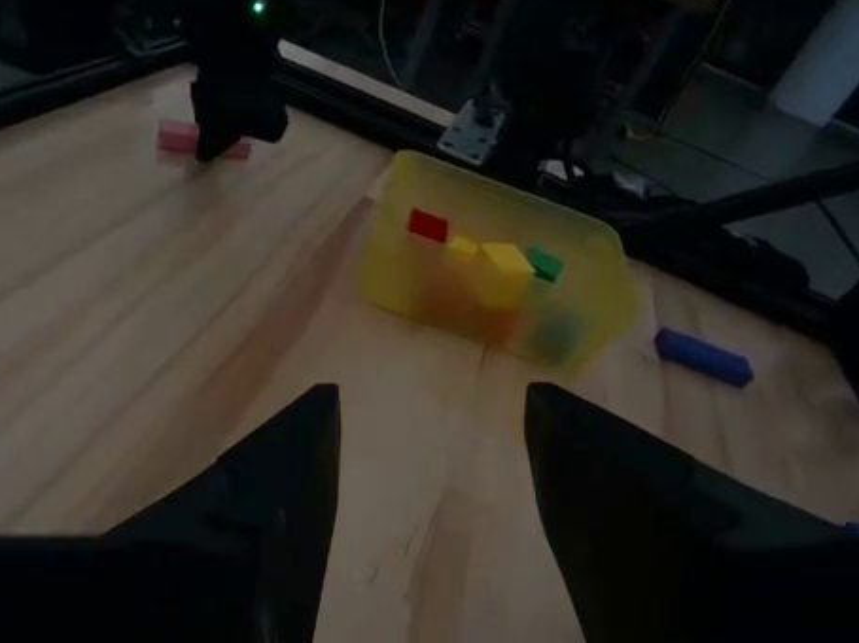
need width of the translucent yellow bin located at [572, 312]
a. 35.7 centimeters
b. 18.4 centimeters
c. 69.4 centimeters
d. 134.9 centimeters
b
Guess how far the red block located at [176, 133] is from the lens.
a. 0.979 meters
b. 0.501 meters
b
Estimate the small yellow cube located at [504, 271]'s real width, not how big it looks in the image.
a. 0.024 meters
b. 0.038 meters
b
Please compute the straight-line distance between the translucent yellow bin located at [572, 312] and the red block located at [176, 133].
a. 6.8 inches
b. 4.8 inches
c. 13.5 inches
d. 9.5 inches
c
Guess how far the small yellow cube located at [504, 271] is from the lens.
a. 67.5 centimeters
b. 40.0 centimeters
b
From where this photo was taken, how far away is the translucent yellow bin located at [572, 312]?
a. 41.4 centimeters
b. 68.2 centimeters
a
